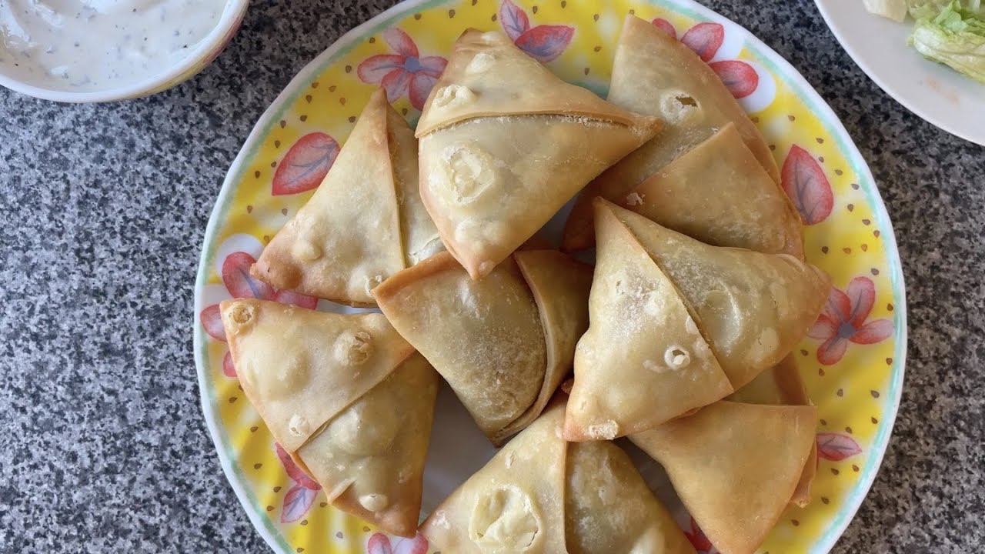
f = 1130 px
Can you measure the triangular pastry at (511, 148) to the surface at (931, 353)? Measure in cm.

Roughly 19.3 centimetres in a straight line.

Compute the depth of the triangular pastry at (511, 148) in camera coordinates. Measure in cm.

Around 40.2 centimetres.

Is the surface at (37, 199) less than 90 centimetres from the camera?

yes

